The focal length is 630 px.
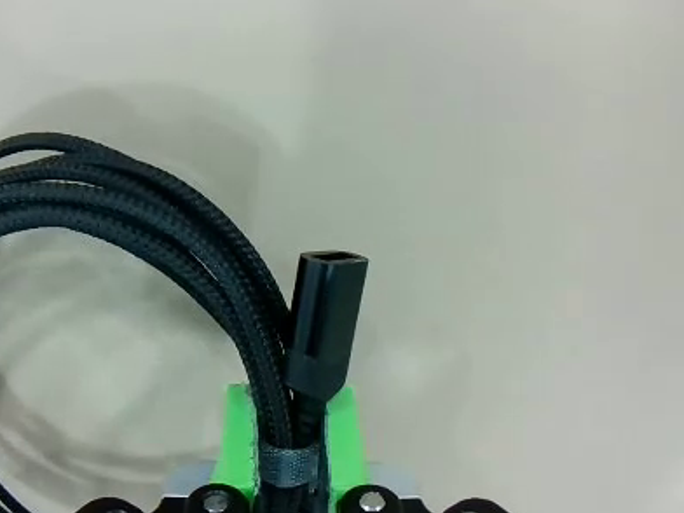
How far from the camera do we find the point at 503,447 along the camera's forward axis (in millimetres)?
200

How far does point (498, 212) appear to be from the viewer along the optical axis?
0.178 meters

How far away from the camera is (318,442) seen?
135 millimetres

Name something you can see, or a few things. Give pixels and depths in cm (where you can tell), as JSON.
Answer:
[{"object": "plug", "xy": [330, 311], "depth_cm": 12.6}, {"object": "braided black cable coil", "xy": [51, 252]}]

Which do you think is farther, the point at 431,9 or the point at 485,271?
the point at 485,271

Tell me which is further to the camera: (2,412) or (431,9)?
(2,412)

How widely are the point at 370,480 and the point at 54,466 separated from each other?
0.135 metres

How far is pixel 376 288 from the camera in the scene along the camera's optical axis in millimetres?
181

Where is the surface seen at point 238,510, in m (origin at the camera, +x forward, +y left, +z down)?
(0.096, 0.016, 0.042)

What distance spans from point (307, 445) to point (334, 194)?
0.070 meters

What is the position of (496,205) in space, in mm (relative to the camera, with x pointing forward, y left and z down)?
(177, -44, -15)

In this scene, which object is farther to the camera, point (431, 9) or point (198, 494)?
point (431, 9)

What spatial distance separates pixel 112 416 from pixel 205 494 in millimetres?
102

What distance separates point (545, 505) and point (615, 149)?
0.125 m

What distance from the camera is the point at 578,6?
163mm

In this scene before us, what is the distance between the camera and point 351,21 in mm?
160

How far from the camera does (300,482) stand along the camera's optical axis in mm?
135

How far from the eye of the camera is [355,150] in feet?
0.558
